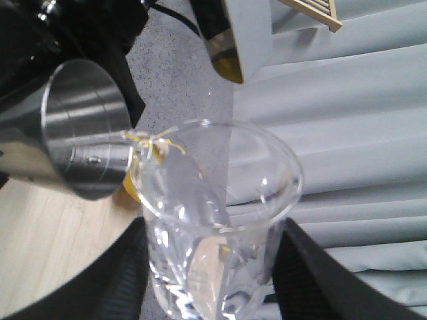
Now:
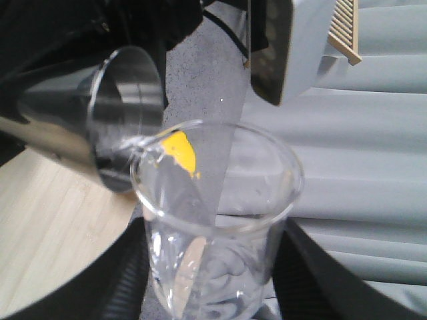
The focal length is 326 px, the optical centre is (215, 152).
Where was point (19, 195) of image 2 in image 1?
[13, 226]
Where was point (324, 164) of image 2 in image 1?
[324, 136]
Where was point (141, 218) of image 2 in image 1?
on the gripper
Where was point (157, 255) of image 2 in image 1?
moved
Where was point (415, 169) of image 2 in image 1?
[416, 124]
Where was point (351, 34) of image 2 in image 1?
[327, 1]
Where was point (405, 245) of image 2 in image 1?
[418, 202]
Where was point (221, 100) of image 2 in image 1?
[209, 93]
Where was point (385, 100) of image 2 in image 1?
[374, 60]
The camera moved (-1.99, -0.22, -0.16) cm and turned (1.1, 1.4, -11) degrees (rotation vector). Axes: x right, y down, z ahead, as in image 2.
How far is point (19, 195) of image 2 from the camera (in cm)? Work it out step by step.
In image 1: (13, 226)
Lens distortion: small
With the camera's turn undone = (13, 226) rotated by (-1.1, -1.4, 11) degrees = (-10, 192)
Parallax in x = -10 - 19 = -29 px
Pixels from centre = -10 - 215 = -225 px
Depth = (focal length * move right - pixels from centre * move ahead) / parallax = (326 * (-1.99) - (-225) * (-0.16)) / (-29) = (-648.74 - 36) / (-29) = -684.74 / (-29) = 23.6 cm
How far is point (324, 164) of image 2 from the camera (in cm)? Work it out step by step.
In image 1: (324, 136)
Lens distortion: small
With the camera's turn undone = (324, 136) rotated by (-1.1, -1.4, 11) degrees = (316, 162)
Parallax in x = 316 - 324 = -8 px, too small to triangulate
Depth by eye: about 73.2 cm
